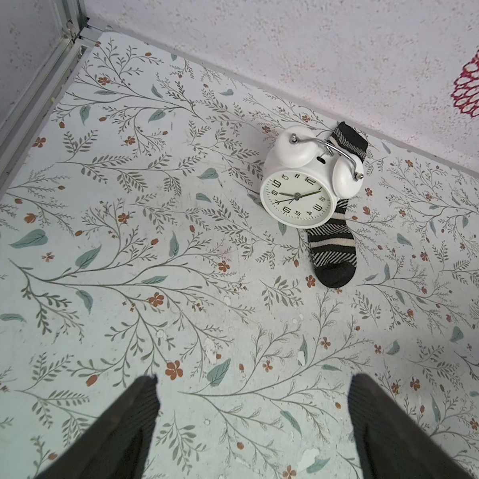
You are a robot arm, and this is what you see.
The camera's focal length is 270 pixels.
### what sideways move puts the gripper in line with the white alarm clock? Answer in centimetres.
right by 6.0

### Give me the side offset to the sock, measured from the fingertips. Answer in centimetres.
right by 10.7

### How far ahead of the fingertips is the white alarm clock, measured along the gripper's pointing direction? Answer in centimetres. Number only.
24.6

### Is the sock beyond where the jaws end up after a 20 cm advance along their pointing direction? (yes/no)
yes

### Looking at this wrist-camera photo, should the end effector go up or down to be pointed right at the white alarm clock?
up

